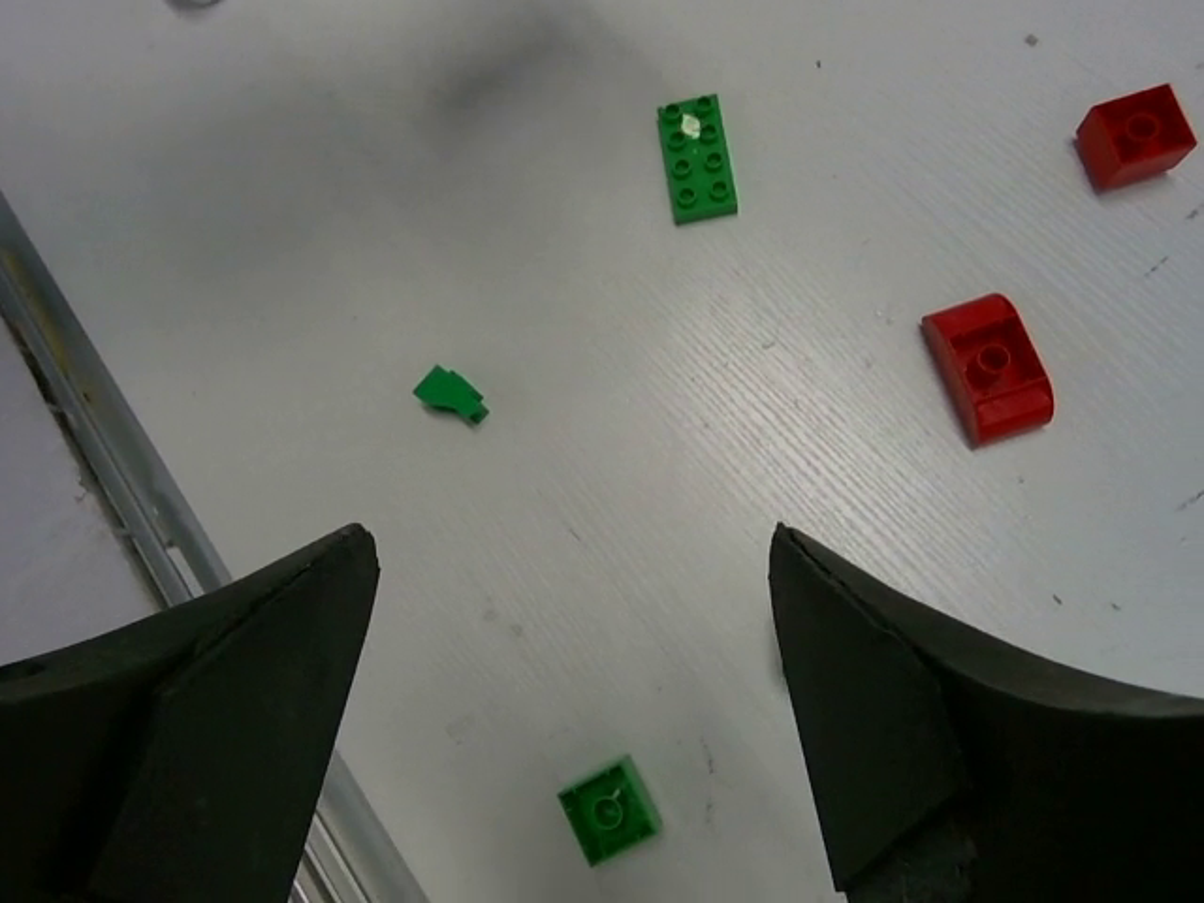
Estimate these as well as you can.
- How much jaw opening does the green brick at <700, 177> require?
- 30mm.
